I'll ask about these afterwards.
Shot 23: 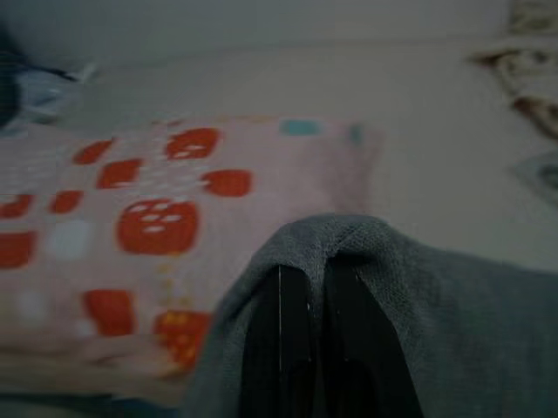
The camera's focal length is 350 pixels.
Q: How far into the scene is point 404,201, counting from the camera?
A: 538 millimeters
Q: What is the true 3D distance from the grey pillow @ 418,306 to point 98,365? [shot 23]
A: 378 millimeters
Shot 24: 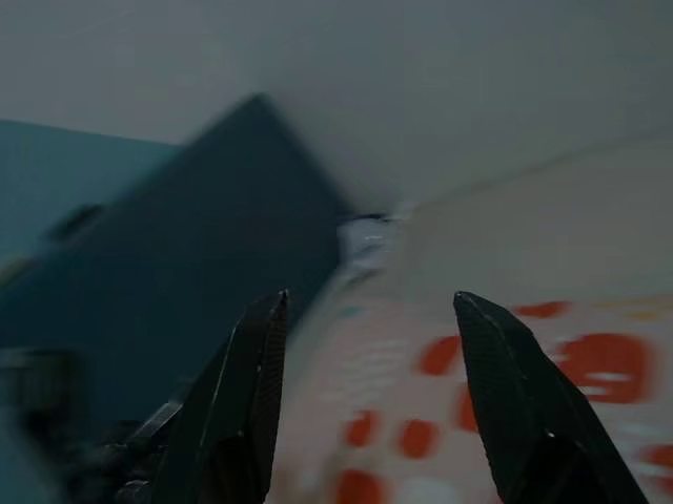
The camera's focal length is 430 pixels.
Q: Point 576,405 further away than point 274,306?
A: no
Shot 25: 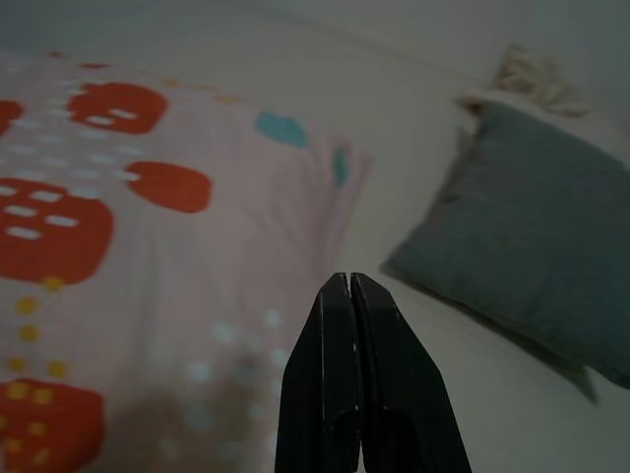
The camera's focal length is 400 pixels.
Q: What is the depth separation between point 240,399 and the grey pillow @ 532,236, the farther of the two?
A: 199 millimeters
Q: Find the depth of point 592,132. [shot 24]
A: 841 millimeters
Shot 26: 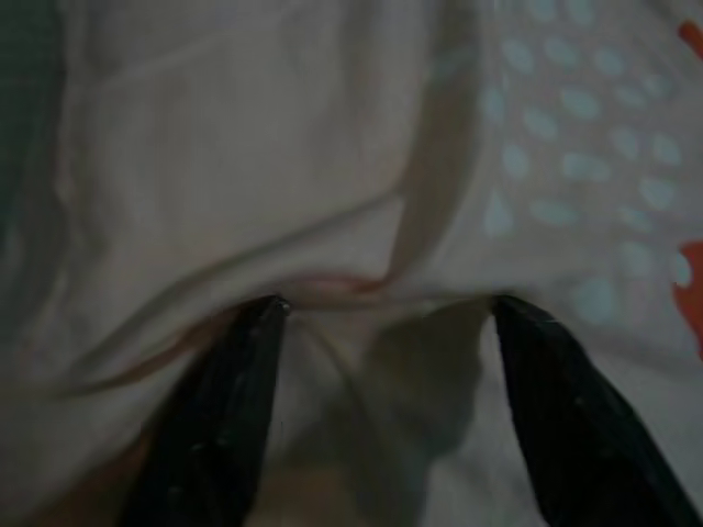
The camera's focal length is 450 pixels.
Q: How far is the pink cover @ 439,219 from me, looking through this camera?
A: 102 millimeters
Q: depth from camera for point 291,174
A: 101 millimeters
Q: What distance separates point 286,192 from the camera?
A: 101 millimeters
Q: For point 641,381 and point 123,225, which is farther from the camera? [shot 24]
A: point 123,225
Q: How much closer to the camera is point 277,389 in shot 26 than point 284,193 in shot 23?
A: 283 millimeters
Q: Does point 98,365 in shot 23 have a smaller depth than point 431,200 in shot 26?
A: no
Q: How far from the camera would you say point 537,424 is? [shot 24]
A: 69 millimeters
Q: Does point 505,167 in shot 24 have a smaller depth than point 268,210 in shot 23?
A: no
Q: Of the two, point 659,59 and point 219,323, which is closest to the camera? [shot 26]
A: point 219,323
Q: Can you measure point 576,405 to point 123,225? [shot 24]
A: 947 millimeters
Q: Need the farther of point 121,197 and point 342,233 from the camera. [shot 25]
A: point 342,233
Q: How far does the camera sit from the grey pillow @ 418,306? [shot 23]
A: 104 millimeters
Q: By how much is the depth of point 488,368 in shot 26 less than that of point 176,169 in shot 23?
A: 318 millimeters
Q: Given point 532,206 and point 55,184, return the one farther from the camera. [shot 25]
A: point 532,206
